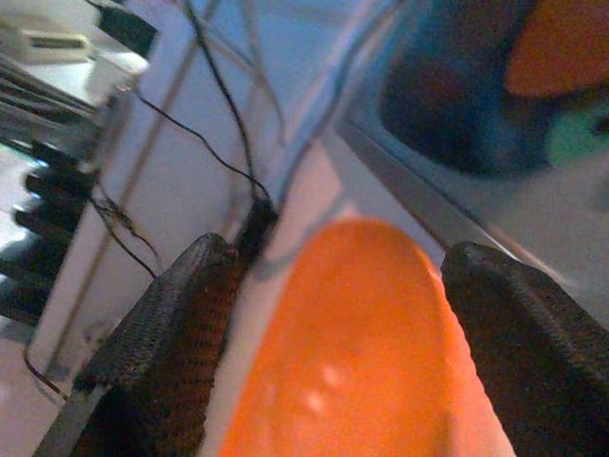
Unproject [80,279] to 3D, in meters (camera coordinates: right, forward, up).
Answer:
(-0.354, 0.593, -0.074)

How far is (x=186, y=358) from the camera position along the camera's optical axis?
6.9 centimetres

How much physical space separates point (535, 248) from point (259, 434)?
263 mm

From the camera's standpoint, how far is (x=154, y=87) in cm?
47.5

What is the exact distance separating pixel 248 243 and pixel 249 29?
0.273m

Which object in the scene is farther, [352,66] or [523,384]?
[352,66]

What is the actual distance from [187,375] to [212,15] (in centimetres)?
48.6

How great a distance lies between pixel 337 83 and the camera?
51.6 centimetres

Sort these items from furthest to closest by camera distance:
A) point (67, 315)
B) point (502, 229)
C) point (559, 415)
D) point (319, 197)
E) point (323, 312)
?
point (67, 315) → point (319, 197) → point (323, 312) → point (502, 229) → point (559, 415)

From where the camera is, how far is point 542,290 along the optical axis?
0.230ft

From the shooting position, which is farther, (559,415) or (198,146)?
(198,146)

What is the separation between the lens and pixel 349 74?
0.514 metres

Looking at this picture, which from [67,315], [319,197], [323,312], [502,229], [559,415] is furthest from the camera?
[67,315]

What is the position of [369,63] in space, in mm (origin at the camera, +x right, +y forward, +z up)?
(77, 480, 212)

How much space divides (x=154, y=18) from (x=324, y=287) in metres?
0.425

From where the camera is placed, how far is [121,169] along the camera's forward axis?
1.696ft

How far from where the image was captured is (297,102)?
0.528 metres

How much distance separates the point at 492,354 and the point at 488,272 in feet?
0.056

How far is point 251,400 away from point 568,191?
0.298m

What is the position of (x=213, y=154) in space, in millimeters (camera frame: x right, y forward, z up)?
(-132, 534, 107)

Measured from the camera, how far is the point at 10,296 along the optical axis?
2.100 feet

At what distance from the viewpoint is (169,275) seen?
7.8 cm

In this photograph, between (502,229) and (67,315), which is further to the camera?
(67,315)
